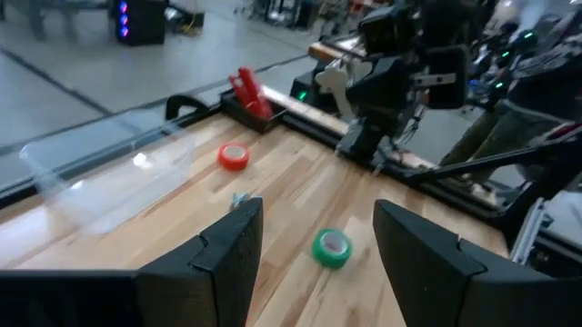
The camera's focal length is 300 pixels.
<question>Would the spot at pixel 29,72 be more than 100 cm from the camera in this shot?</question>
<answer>Yes.</answer>
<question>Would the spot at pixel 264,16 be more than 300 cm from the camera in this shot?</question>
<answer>Yes.</answer>
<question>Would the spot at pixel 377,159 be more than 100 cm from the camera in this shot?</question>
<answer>No.</answer>
